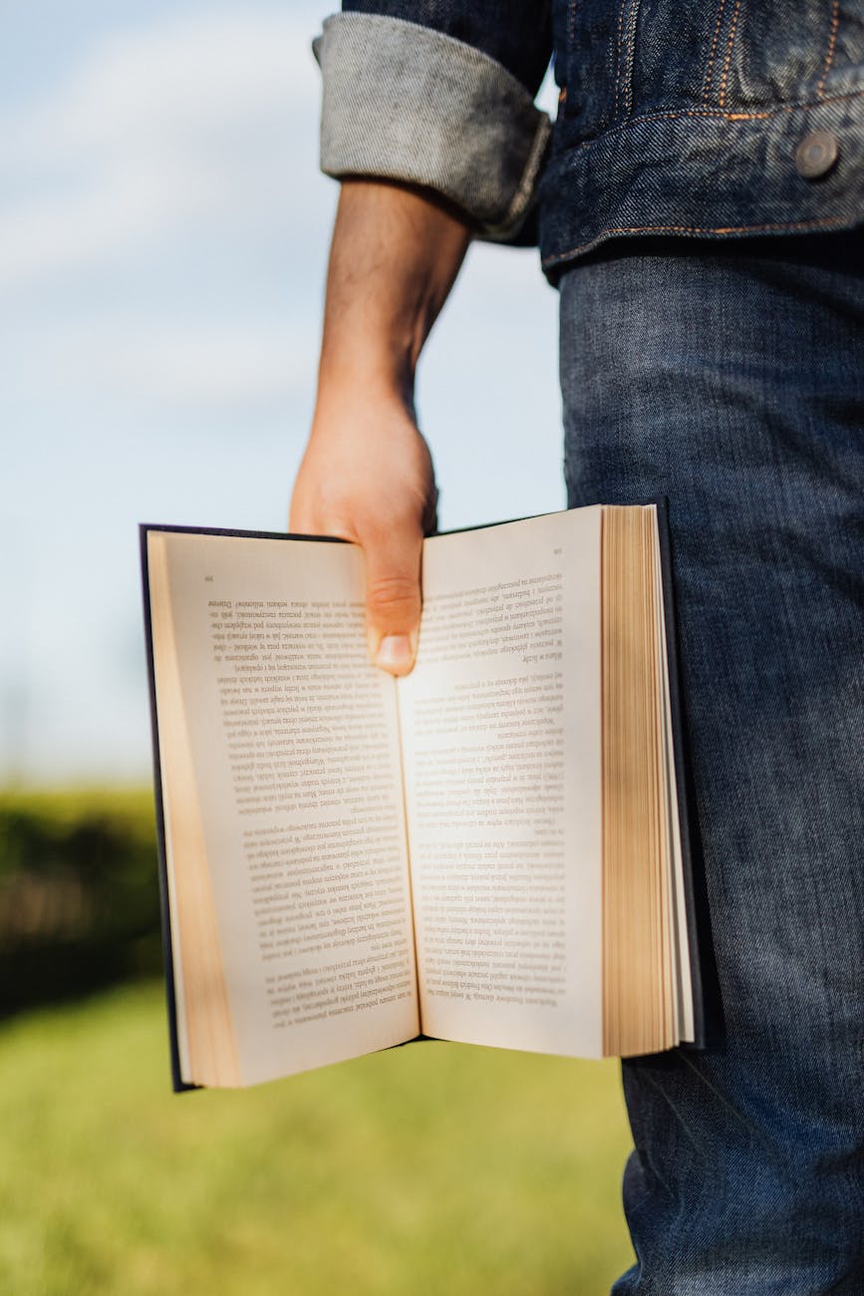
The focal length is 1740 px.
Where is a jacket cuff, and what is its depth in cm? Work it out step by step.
Location: (429, 117)
Opposite edges: (315, 42), (535, 186)
Size in the image = √((535 − 315)² + (186 − 42)²) = 263 px
Real size ≈ 11.3 cm
Depth = focal length × real size / size in the image = 1740 × 11.3 / 263 = 74.8 cm
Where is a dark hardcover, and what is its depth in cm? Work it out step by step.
Location: (678, 757)
Opposite edges: (154, 752), (688, 778)
Size in the image = √((688 − 154)² + (778 − 752)²) = 535 px
Real size ≈ 20.1 cm
Depth = focal length × real size / size in the image = 1740 × 20.1 / 535 = 65.4 cm
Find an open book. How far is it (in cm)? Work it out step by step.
Location: (418, 798)
Opposite edges: (156, 786), (682, 809)
Size in the image = √((682 − 156)² + (809 − 786)²) = 527 px
Real size ≈ 20.4 cm
Depth = focal length × real size / size in the image = 1740 × 20.4 / 527 = 67.4 cm
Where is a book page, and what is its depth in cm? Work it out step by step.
Location: (294, 798)
Opposite edges: (259, 540), (333, 1058)
Size in the image = √((333 − 259)² + (1058 − 540)²) = 523 px
Real size ≈ 20.5 cm
Depth = focal length × real size / size in the image = 1740 × 20.5 / 523 = 68.2 cm
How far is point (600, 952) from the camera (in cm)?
65.1
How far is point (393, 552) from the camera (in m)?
0.712
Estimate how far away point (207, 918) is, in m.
0.654
